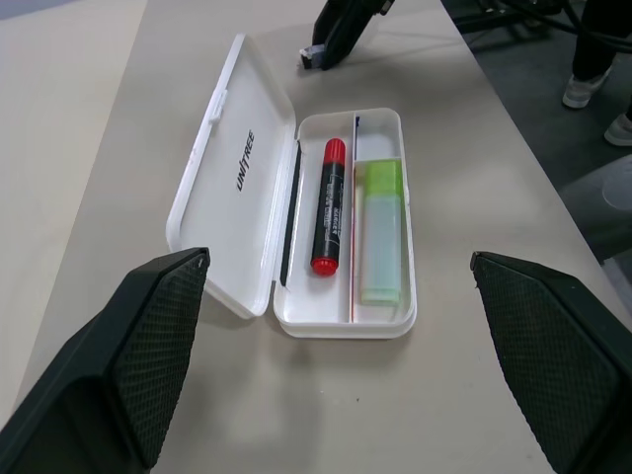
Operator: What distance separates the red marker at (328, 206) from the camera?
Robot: I'd estimate 10.9 in.
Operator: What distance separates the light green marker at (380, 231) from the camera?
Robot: I'd estimate 10.7 in.
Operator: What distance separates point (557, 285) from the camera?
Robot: I'd estimate 2.9 in.
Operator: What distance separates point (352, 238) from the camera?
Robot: I'd estimate 10.6 in.
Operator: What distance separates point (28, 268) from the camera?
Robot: I'd estimate 13.8 in.
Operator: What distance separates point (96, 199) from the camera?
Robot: I'd estimate 14.9 in.
